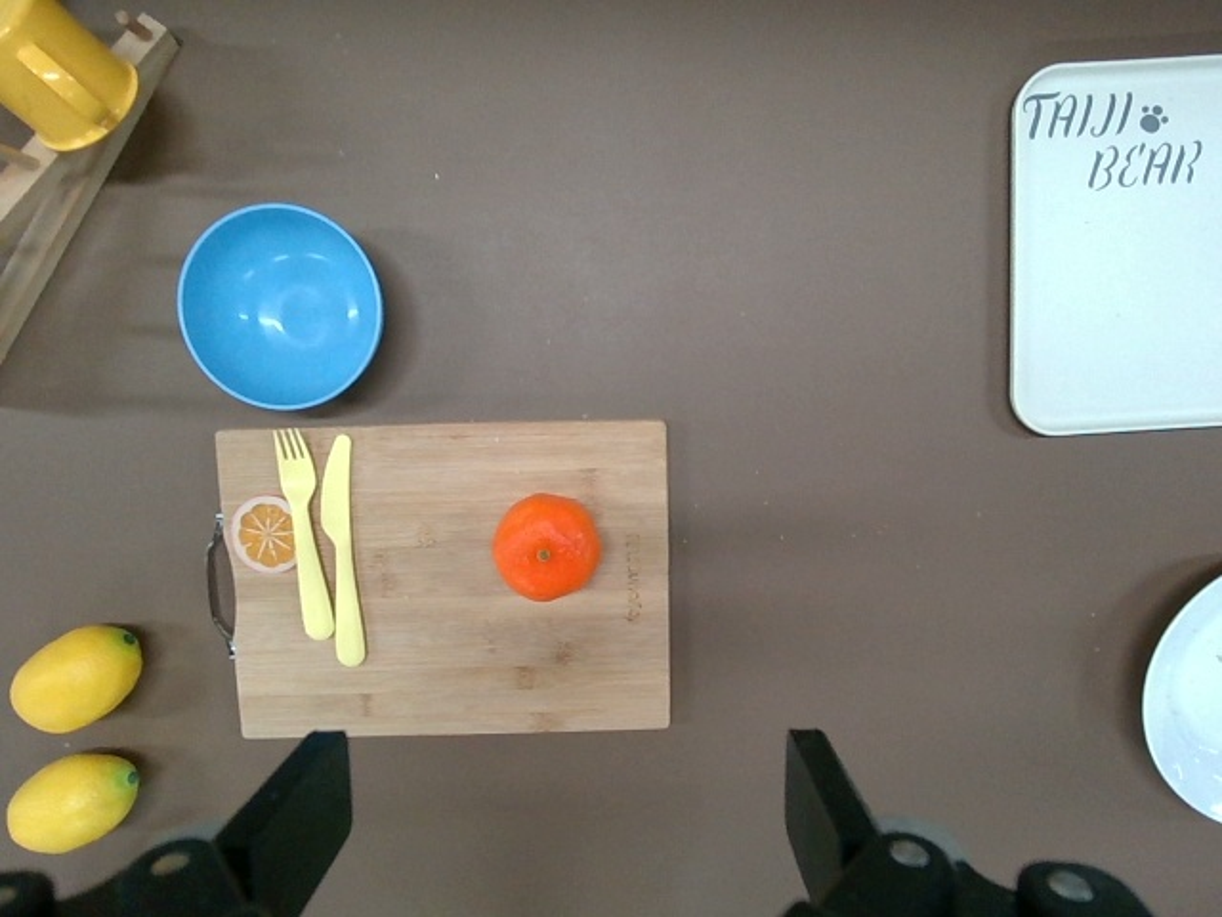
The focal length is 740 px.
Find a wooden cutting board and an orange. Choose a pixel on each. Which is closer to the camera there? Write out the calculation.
Wooden cutting board: pixel (468, 658), depth ≈ 56.0 cm
Orange: pixel (545, 543), depth ≈ 49.4 cm
Depths: 49.4 < 56.0
Closer: orange
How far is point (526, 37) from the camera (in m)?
0.52
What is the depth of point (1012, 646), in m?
0.58
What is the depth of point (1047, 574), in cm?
57.4
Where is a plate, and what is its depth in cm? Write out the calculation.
Pixel: (1117, 138)
Opposite edges: (1116, 62), (1116, 430)
Size in pixels = 430 − 62 = 368 px
True size ≈ 26.8 cm
Depth = focal length × true size / size in pixels = 740 × 26.8 / 368 = 53.9 cm
